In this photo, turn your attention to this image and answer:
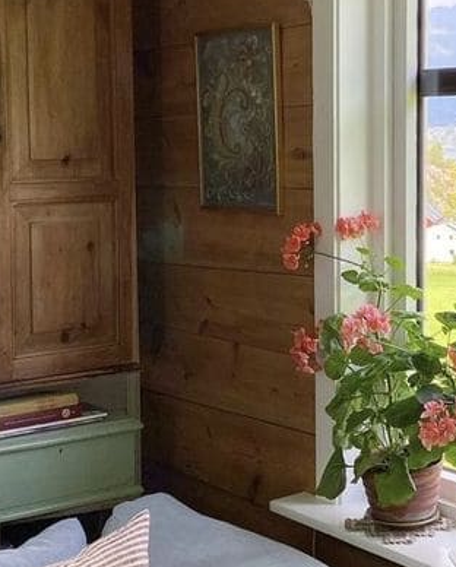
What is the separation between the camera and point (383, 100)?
266 centimetres

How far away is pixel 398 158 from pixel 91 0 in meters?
0.91

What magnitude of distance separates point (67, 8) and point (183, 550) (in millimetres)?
1375

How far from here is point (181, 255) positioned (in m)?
3.20

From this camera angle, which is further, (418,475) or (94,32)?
(94,32)

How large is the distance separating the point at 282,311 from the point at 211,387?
37 centimetres

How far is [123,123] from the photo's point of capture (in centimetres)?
311

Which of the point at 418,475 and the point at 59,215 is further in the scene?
the point at 59,215

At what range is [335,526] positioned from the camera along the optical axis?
2556mm

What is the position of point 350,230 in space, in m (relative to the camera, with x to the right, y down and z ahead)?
(0.25, -0.11, 2.48)

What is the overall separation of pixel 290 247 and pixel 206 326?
2.04 ft

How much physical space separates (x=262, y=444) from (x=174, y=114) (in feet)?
2.90

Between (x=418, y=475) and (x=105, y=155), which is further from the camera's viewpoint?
(x=105, y=155)

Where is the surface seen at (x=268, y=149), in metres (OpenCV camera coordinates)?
(0.09, -0.31, 2.84)

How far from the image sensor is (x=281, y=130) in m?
2.79

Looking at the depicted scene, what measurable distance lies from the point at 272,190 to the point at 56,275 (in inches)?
23.3

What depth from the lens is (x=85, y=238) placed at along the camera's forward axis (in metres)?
3.07

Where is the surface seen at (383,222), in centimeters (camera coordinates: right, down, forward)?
(34, -13, 267)

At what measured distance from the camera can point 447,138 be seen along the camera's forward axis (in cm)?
256

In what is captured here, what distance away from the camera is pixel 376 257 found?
2.68 m

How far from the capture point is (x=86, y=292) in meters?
3.09
